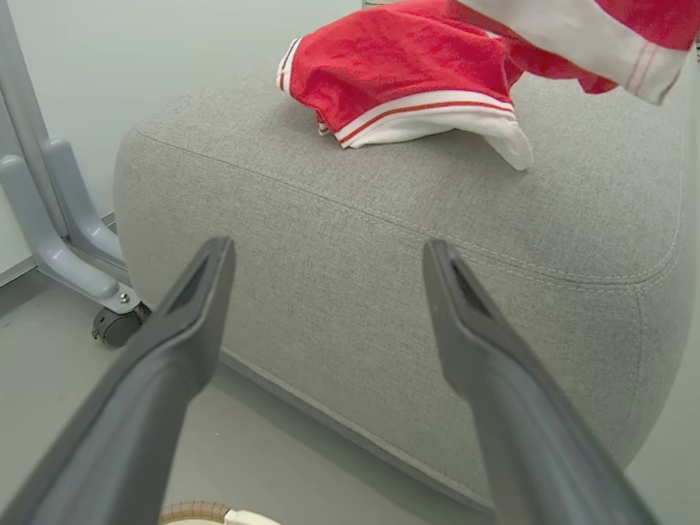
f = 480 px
- Find the distance between the spot at [440, 221] and the camera.
A: 0.67 m
B: 0.34 m
- B
- How far off is the spot at [211, 196] from whoever took this picture?
A: 0.82 m
B: 1.63 m
C: 0.42 m
D: 3.24 m
- C
- Report the depth value at the spot at [77, 43].
A: 0.62 m
B: 2.50 m
C: 5.00 m
D: 1.25 m
- A
- Tell me the distance between the camera and the spot at [196, 12].
A: 0.19 m
B: 0.39 m
C: 0.79 m
- C
- Compute the norm of the vector from the spot at [391, 369] to the spot at [440, 221].
A: 0.12 m
B: 0.07 m
- A
